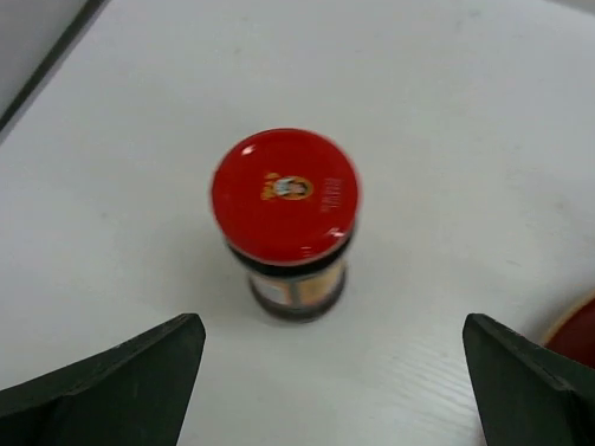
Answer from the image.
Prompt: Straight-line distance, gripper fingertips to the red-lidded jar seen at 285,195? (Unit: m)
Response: 0.075m

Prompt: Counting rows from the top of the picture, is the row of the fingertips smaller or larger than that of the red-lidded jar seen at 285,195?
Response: larger

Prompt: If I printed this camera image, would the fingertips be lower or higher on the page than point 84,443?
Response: higher

